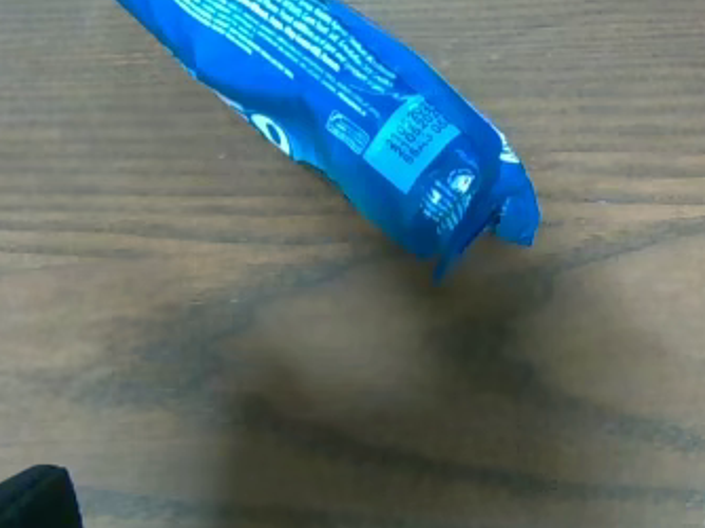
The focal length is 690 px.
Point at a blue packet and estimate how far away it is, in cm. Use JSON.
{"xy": [343, 96], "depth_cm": 18.9}
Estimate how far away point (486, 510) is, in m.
0.186
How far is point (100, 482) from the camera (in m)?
0.191
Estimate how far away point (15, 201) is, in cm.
22.5
